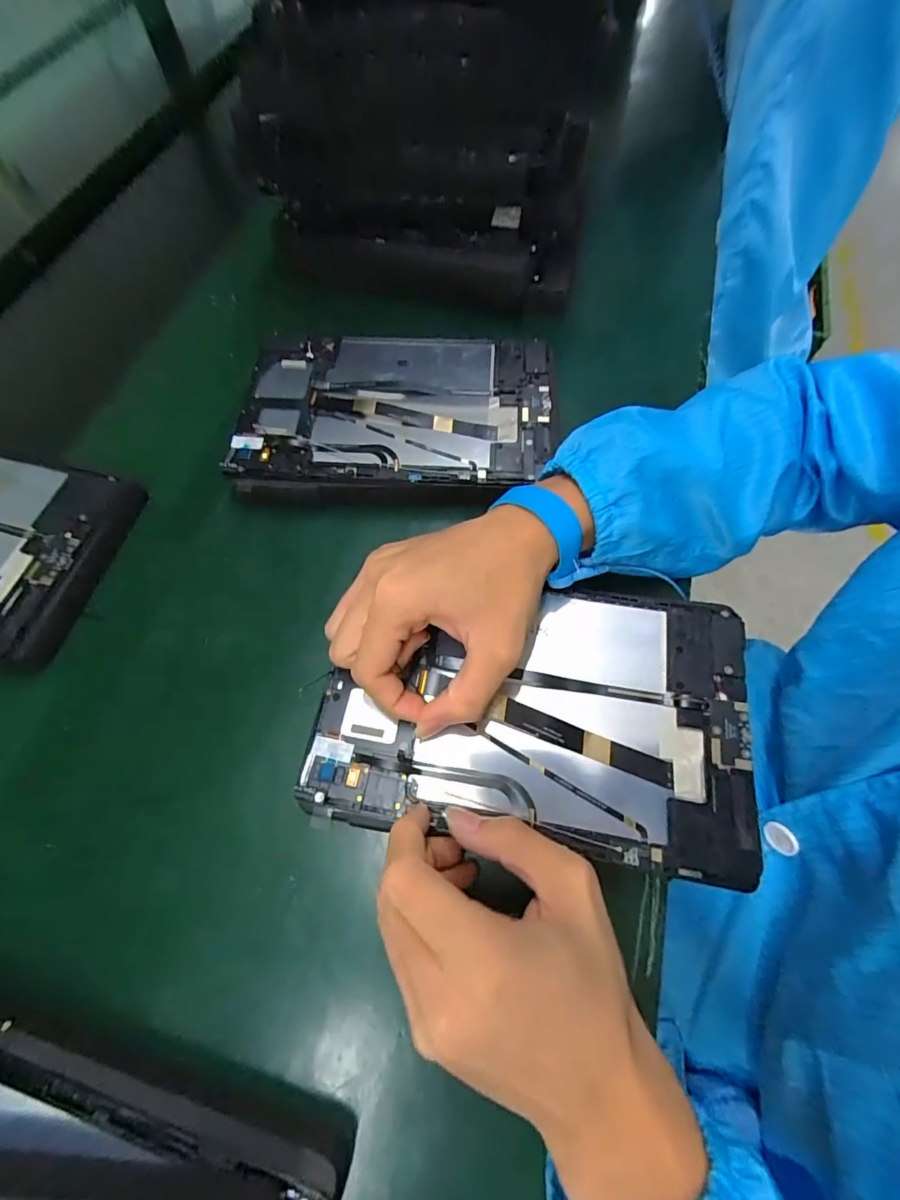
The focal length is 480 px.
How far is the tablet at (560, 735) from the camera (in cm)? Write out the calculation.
Opposite edges: (316, 713), (755, 787)
True span ≈ 25.6 cm
Span in the image = √((755 − 316)² + (787 − 713)²) = 445 px
Distance = focal length × true span ÷ span in the image = 480 × 25.6 ÷ 445 = 27.6 cm
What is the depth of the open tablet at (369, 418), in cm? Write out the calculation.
Opposite edges: (233, 432), (554, 428)
True span ≈ 25.1 cm
Span in the image = √((554 − 233)² + (432 − 428)²) = 321 px
Distance = focal length × true span ÷ span in the image = 480 × 25.1 ÷ 321 = 37.5 cm
